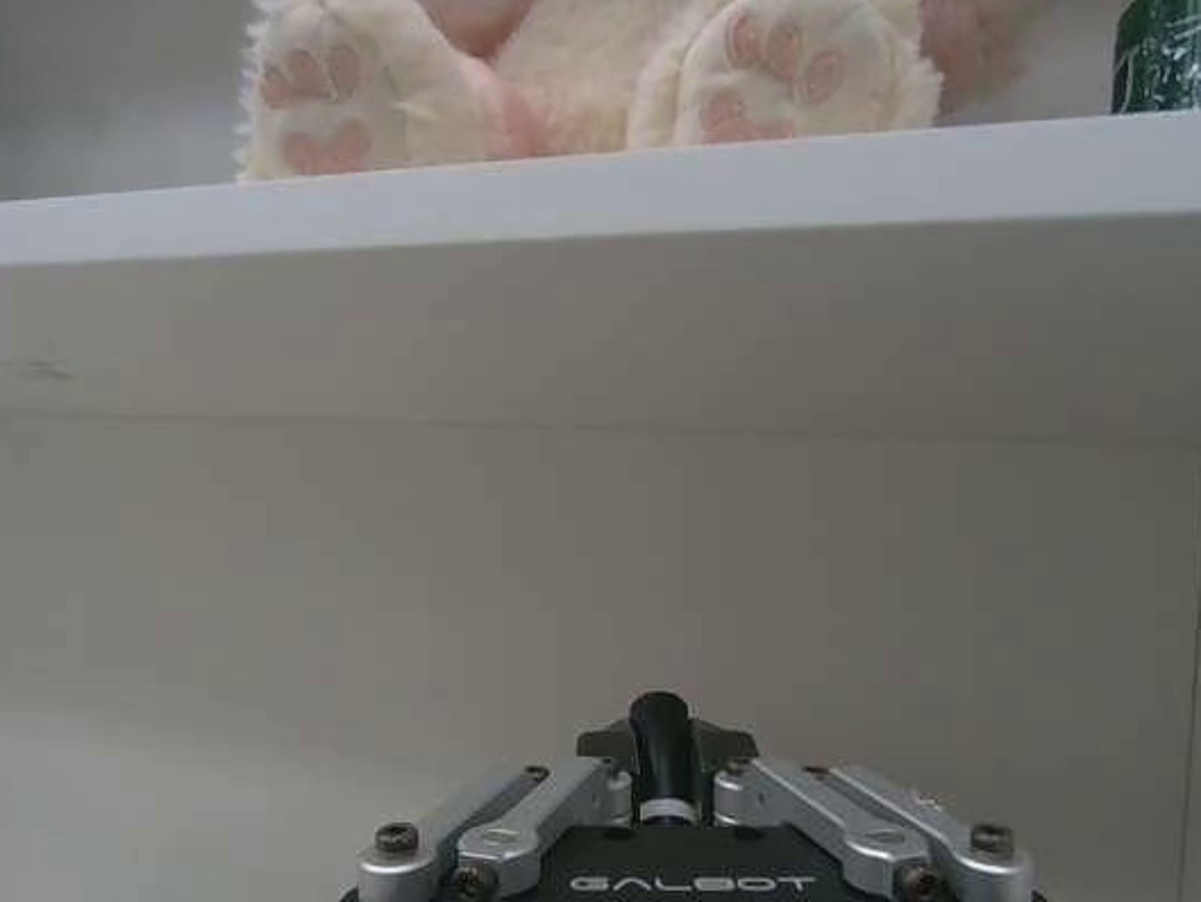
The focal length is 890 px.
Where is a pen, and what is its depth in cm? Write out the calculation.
Pixel: (664, 746)
Endpoints: (636, 761), (697, 754)
Size in the image = sqrt((697 - 636)^2 + (761 - 754)^2) = 61 px
Real size ≈ 1.4 cm
Depth = focal length * real size / size in the image = 890 * 1.4 / 61 = 20.4 cm
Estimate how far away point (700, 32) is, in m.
0.200
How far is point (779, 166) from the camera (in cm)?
16.9
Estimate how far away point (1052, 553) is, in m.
0.363
